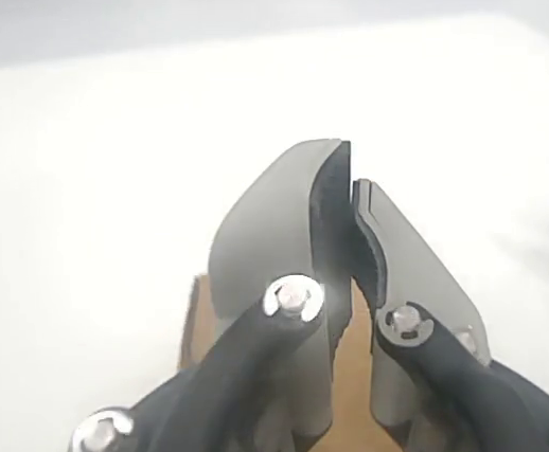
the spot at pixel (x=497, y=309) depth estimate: 31 centimeters.
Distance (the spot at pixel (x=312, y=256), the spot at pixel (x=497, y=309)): 25 centimeters.
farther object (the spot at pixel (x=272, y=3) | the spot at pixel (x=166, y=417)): The spot at pixel (x=272, y=3).
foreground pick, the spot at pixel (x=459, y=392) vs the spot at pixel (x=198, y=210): The spot at pixel (x=459, y=392).
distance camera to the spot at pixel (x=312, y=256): 10 centimeters.
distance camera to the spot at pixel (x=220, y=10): 212 centimeters.
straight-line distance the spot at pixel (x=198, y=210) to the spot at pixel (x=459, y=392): 31 centimeters.
